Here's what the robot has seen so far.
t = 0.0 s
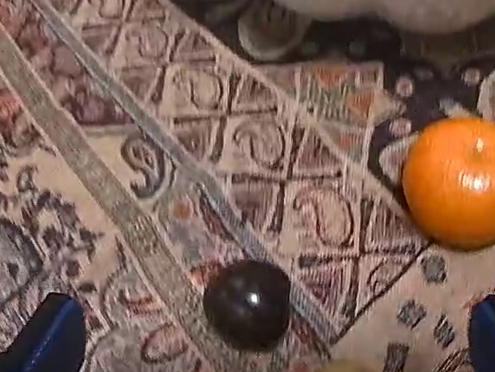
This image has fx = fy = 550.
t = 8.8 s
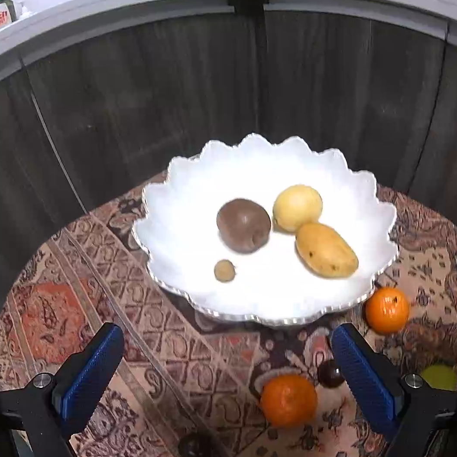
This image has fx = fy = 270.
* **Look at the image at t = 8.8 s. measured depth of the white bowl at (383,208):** 26.5 centimetres
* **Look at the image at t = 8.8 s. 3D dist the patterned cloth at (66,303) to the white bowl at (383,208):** 39.4 centimetres
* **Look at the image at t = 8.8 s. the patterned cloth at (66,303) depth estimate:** 28.4 centimetres
